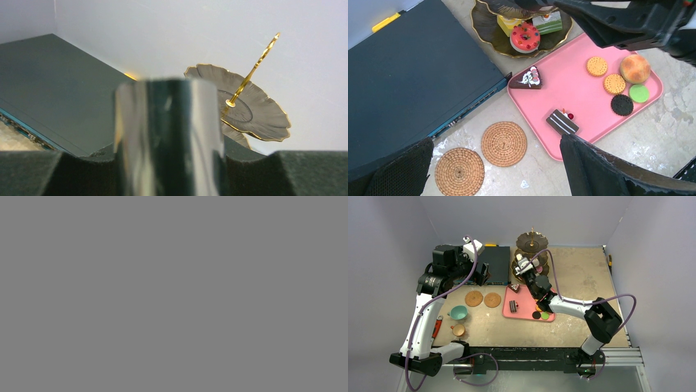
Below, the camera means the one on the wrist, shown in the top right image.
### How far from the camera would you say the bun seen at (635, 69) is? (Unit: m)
0.461

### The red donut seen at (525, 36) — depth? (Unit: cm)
47.7

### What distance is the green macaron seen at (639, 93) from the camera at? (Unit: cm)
47.7

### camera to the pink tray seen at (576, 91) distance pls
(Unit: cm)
49.1

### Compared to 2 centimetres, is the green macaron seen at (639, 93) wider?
yes

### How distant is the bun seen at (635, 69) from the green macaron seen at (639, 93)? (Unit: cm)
5.7

